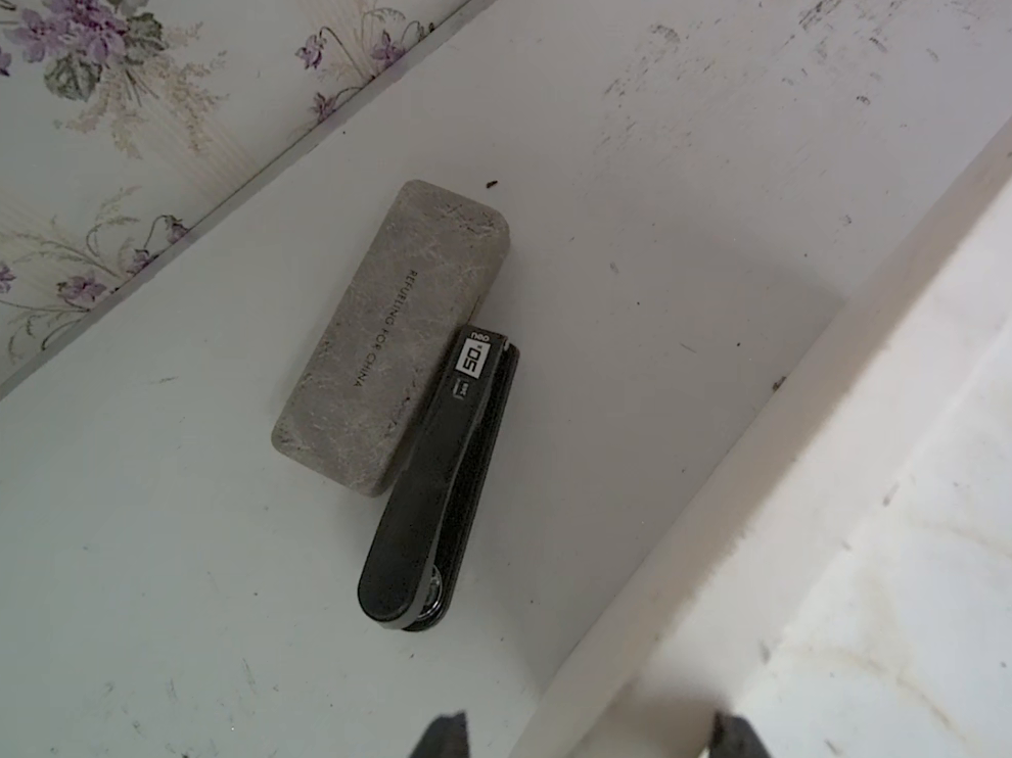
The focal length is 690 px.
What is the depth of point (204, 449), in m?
0.394
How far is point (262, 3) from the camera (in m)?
0.388
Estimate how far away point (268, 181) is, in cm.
45.4
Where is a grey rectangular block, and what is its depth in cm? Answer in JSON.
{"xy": [425, 276], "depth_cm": 37.7}
